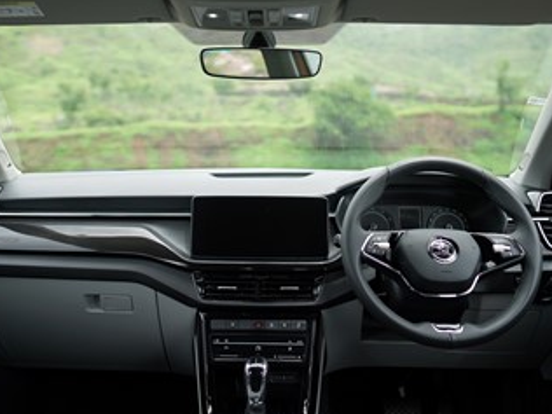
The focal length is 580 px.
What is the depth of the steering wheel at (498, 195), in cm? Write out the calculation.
Edges: (340, 251), (542, 251)
True size ~ 38.8 cm
Size in pixels = 542 - 340 = 202 px
Depth = focal length * true size / size in pixels = 580 * 38.8 / 202 = 111.4 cm
